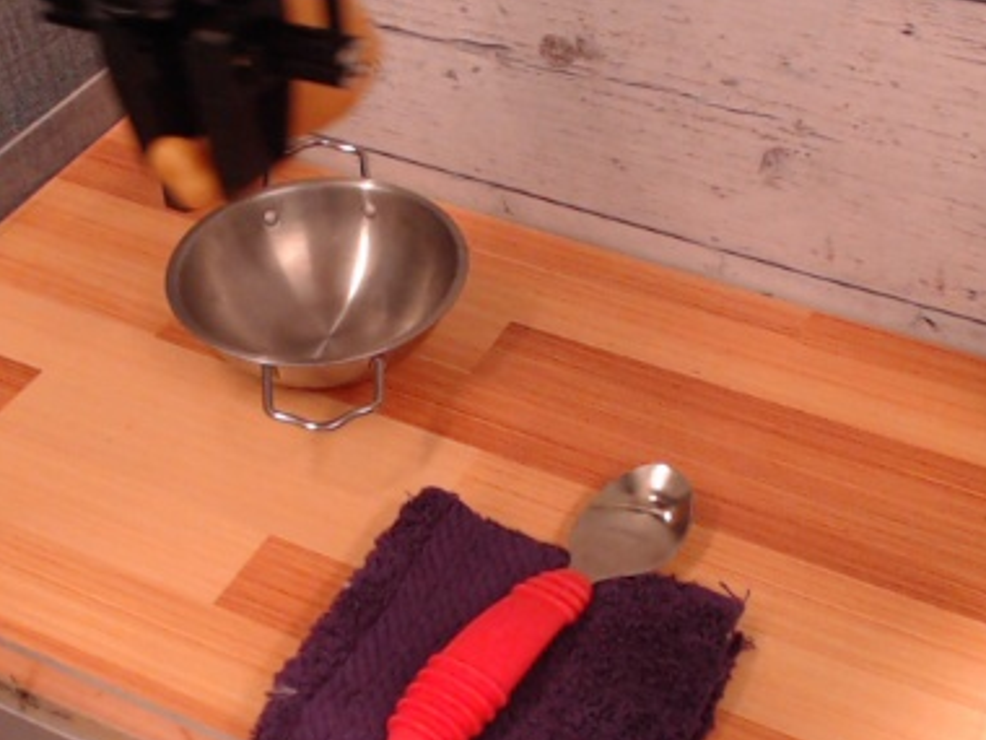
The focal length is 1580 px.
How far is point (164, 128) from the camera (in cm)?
44.2
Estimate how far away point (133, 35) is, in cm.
41.9
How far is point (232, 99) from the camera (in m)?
0.414
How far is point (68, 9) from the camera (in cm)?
43.6
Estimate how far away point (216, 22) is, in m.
0.417
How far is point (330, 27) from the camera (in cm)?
39.8
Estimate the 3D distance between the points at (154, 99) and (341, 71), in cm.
6.3
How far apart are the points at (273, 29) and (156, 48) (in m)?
0.038
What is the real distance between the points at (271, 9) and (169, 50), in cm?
3.5
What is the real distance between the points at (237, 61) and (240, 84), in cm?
0.7
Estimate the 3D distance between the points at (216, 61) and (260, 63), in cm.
1.2
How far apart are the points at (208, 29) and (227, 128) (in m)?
0.026
